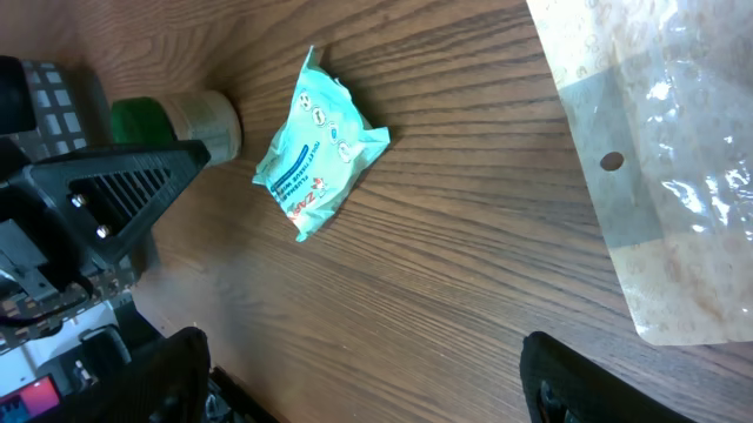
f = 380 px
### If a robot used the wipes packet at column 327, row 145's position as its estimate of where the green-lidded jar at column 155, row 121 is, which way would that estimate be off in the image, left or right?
Right.

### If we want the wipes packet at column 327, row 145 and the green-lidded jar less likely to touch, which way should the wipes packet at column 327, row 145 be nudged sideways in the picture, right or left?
Right.

